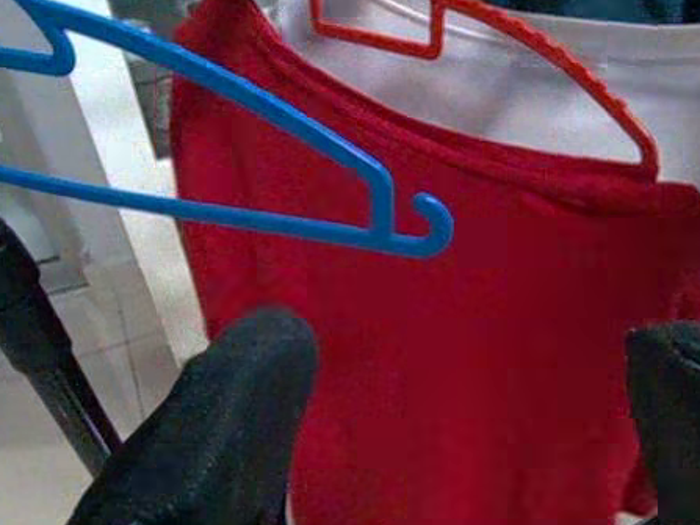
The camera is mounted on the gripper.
### I want to know how far pixel x=284, y=39 is from the camera.
338 mm

### I want to know how far pixel x=301, y=135 is from the camera.
212 mm

### I want to know how far pixel x=520, y=102 is from the camera.
310 mm

### I want to know how far pixel x=428, y=69 is from the camera.
331 mm

### I want to know how far pixel x=245, y=262 is from the camera.
406 mm

### I want to know how far pixel x=483, y=52 is from the camera.
320 mm

